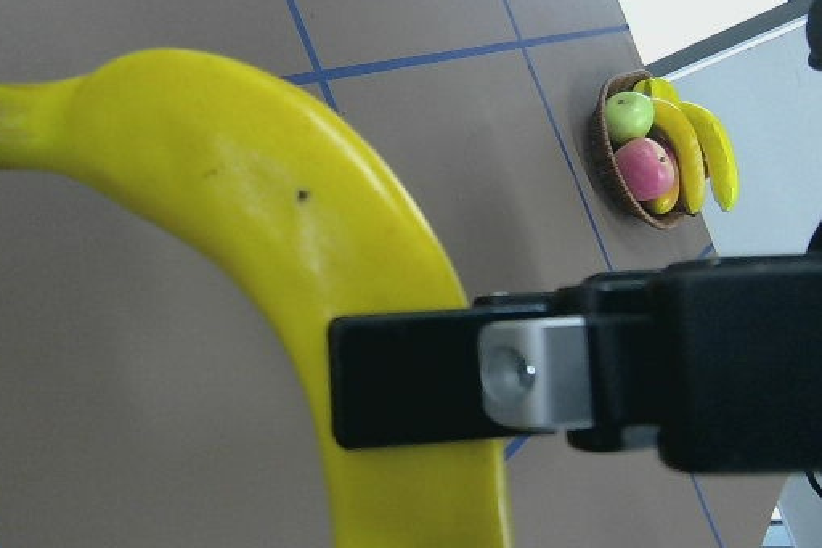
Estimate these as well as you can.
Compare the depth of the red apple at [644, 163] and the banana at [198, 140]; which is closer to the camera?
banana

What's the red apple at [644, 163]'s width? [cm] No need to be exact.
7

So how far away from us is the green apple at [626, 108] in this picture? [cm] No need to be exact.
101

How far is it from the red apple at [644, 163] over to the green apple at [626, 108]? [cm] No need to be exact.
8

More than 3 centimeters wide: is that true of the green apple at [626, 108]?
Yep

